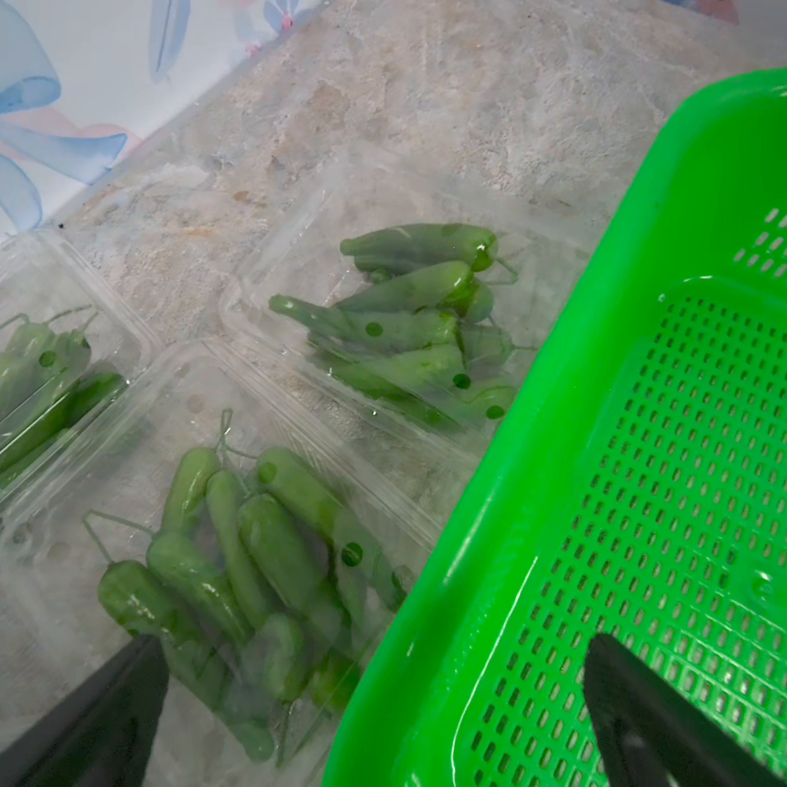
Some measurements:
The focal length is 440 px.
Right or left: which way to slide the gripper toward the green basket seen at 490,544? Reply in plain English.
Relative to my fingers, the green basket seen at 490,544 is on my right.
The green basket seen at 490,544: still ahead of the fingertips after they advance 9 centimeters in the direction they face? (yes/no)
No
